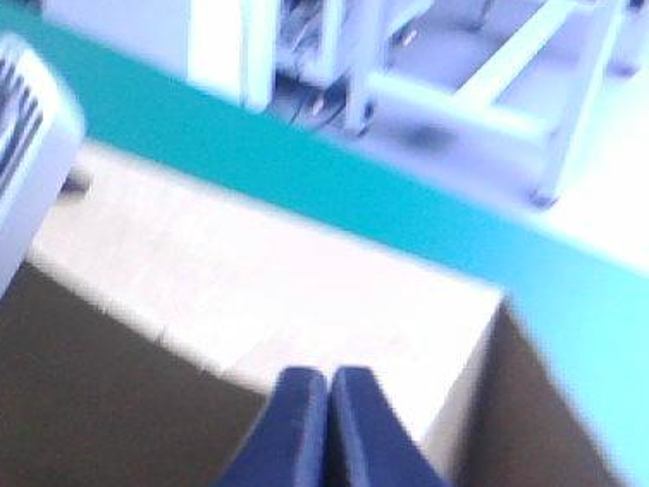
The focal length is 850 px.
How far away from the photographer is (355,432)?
0.10m

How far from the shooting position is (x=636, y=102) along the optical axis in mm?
2140

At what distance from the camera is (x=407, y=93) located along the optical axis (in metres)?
1.87

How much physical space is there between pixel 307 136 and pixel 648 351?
330 millimetres

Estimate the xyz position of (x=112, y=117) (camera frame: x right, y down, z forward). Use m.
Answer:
(-0.184, -0.109, 0.732)

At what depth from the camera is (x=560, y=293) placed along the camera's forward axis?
61.9 centimetres

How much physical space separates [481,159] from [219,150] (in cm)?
120.9

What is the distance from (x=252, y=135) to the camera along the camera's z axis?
0.74 m

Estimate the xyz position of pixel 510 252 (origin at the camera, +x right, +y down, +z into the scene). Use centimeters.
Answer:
(14.2, 0.6, 65.1)

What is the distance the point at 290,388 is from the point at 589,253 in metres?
0.59

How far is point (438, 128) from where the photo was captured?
192.5 centimetres

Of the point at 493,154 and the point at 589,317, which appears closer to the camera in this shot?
the point at 589,317

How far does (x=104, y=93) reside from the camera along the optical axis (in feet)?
2.50

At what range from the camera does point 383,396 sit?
10.6 cm

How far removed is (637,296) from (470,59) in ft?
5.71

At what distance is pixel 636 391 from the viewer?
55.0 centimetres

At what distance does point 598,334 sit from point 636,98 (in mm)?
1724

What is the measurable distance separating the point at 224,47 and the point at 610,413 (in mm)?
1285

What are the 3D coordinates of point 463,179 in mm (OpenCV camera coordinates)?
(289, -133, 1763)
